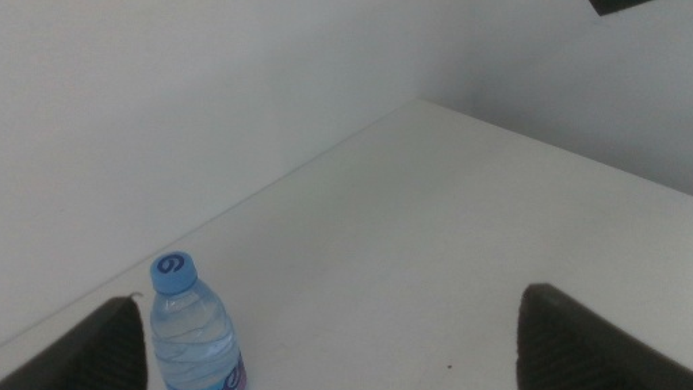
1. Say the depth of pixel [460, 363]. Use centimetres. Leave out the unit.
55.3
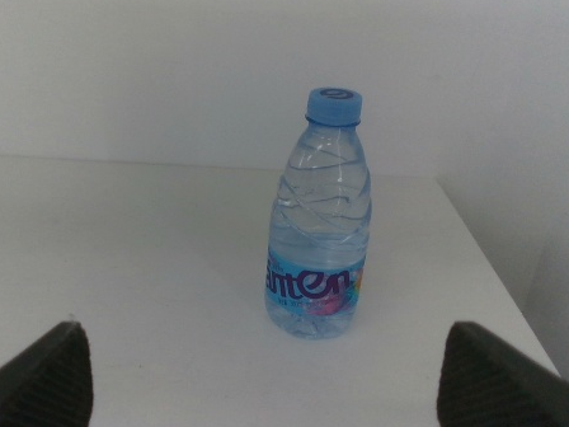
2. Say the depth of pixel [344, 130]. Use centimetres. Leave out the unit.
34.4
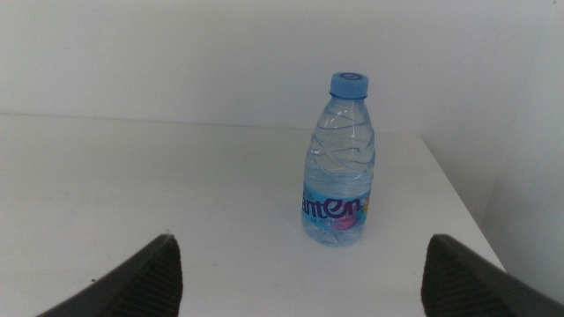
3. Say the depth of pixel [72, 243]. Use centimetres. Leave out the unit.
38.6
